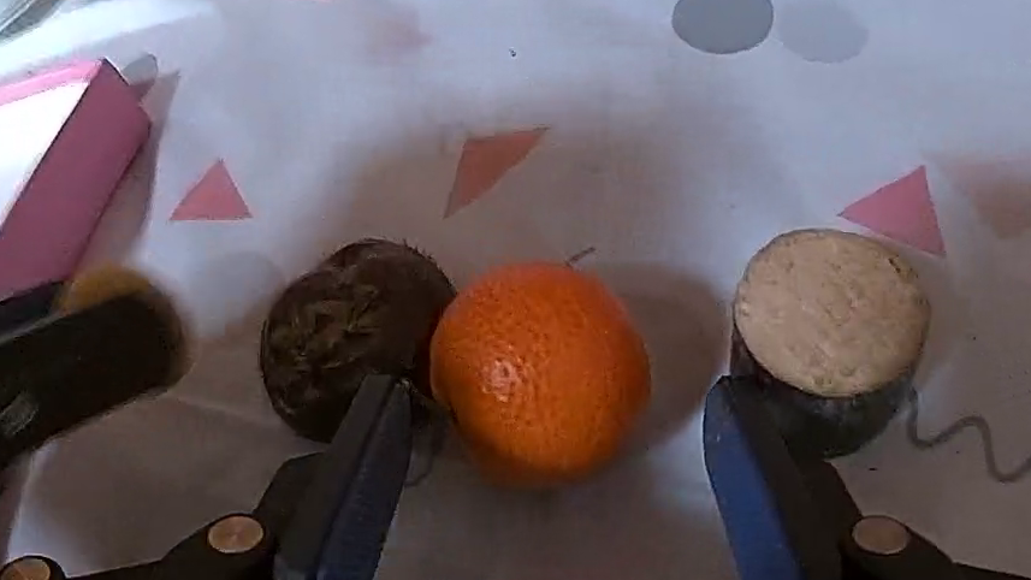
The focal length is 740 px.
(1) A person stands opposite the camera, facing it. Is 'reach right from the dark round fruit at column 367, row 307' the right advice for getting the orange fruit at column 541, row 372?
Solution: No
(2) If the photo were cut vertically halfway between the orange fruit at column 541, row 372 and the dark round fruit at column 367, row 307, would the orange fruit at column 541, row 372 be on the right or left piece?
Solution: Right
